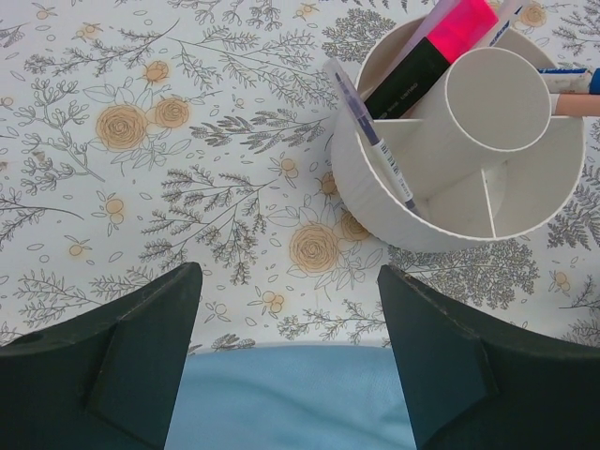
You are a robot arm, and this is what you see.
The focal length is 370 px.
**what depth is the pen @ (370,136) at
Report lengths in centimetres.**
20.9 centimetres

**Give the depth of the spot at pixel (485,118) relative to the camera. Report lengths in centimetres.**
22.9 centimetres

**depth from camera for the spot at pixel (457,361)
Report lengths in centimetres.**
8.1 centimetres

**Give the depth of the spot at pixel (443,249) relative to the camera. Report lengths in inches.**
9.6 inches

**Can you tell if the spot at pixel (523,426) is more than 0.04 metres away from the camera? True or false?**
True

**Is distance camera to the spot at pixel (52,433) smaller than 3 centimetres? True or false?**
False

